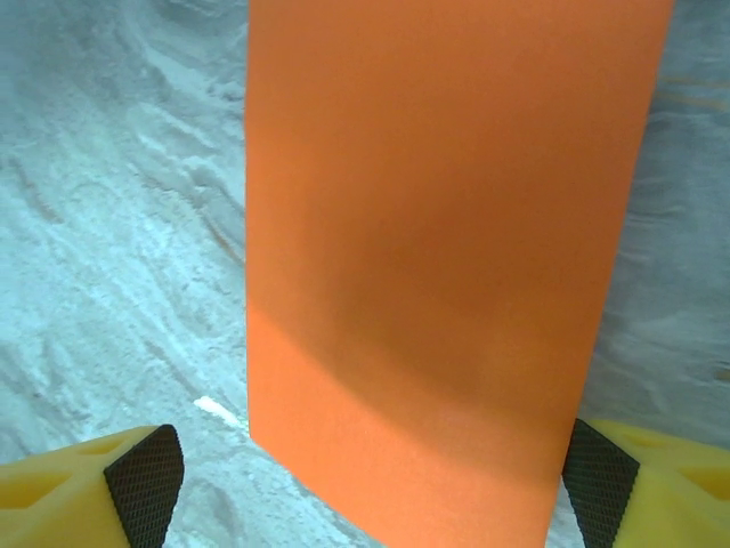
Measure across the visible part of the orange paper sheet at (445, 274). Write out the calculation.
Physical size ≈ 9.6 cm
Edges: (246, 274), (609, 274)
Apparent size = 609 − 246 = 363 px
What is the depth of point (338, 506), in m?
0.140
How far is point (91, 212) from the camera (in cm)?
16.2
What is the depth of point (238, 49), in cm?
12.0
